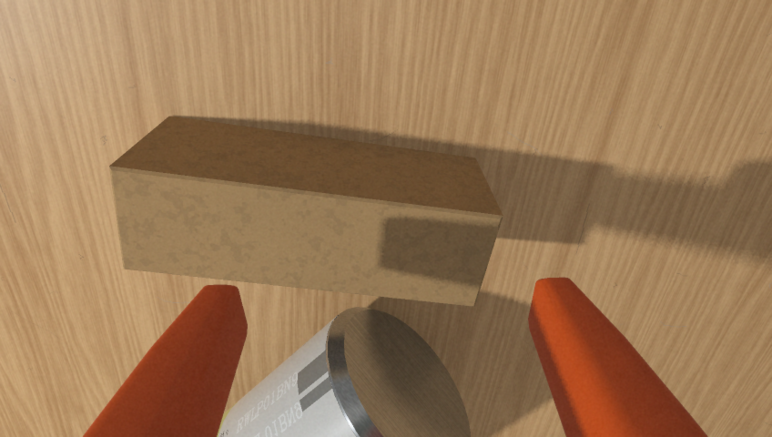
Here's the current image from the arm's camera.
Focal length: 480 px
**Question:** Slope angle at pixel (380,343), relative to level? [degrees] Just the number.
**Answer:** 90

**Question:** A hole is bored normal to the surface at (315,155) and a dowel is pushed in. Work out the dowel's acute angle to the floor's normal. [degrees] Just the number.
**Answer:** 90

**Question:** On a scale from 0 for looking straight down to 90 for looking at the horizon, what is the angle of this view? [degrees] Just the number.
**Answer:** 30

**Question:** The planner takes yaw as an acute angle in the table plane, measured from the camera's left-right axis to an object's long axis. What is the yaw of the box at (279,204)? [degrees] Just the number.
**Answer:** 9

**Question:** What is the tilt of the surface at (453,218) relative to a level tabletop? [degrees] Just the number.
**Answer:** 1

